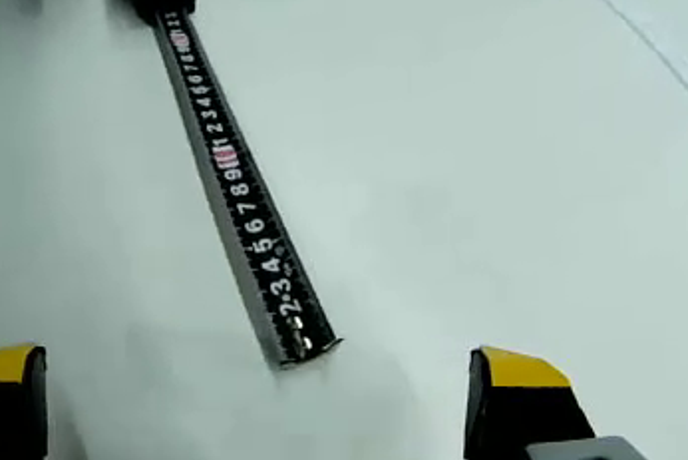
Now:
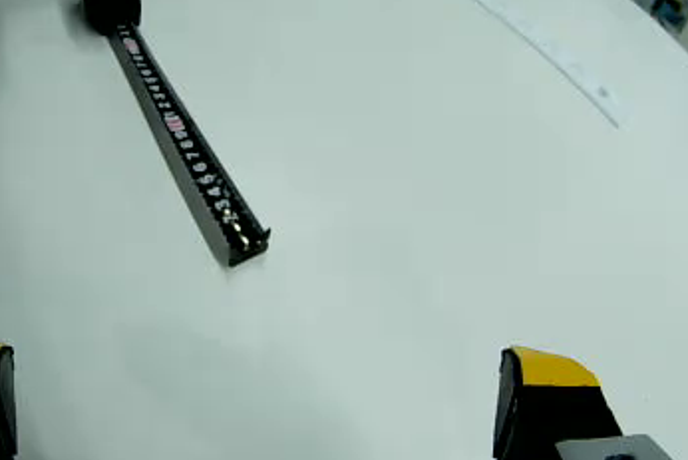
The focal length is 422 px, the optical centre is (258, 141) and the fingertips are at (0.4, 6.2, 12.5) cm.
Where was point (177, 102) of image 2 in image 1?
[226, 111]
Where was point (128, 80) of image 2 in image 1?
[170, 79]
